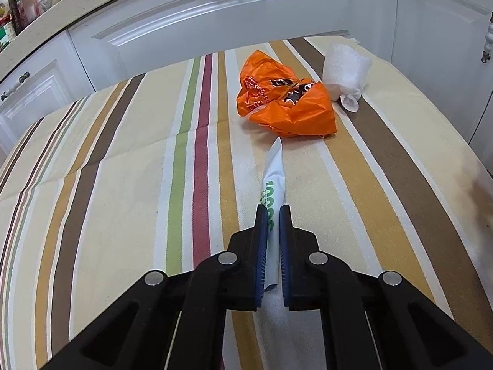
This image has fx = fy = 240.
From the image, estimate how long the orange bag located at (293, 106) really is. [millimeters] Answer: 89 mm.
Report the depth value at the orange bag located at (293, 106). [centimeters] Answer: 17.4 cm.
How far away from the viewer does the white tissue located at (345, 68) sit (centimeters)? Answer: 20.4 cm.
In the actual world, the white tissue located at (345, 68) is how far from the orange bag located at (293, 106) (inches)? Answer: 2.9 in.
